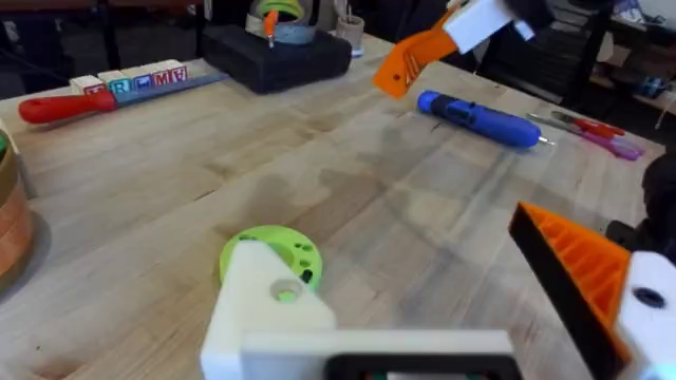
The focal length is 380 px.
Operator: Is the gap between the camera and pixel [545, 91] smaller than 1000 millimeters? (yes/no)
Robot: No.
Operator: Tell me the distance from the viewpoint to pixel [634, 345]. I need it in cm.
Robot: About 9.7 centimeters.
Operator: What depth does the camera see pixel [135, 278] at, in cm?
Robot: About 32.1 centimeters.
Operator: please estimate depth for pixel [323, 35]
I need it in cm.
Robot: About 74.1 centimeters.
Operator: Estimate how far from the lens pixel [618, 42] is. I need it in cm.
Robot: About 215.3 centimeters.
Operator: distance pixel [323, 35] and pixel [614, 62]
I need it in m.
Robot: About 2.223 meters.
